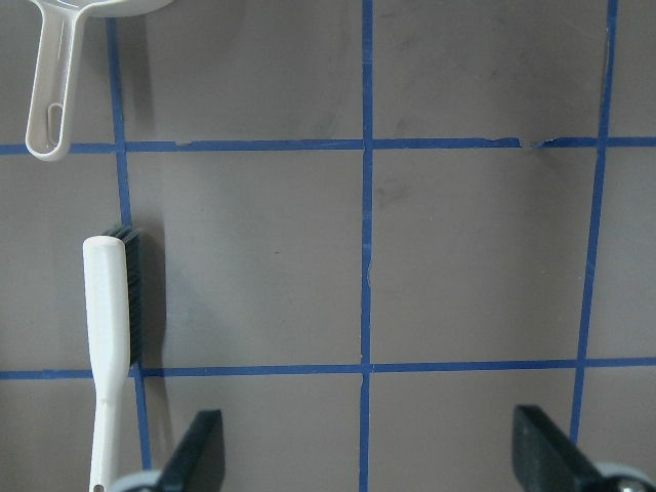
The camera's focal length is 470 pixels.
Is the dustpan handle at column 63, row 30 situated farther than 300 mm from the tips of the gripper's fingers, straight-line?
yes
If I jog the gripper right, will it be heading toward the white brush handle at column 106, row 276?
no
From the white brush handle at column 106, row 276, is the dustpan handle at column 63, row 30 down or up in the frame?
up
Say the robot moves its gripper 700 mm forward in the direction it's pointing. Would the fingertips end up past where they'd be level with the white brush handle at column 106, row 276?
yes
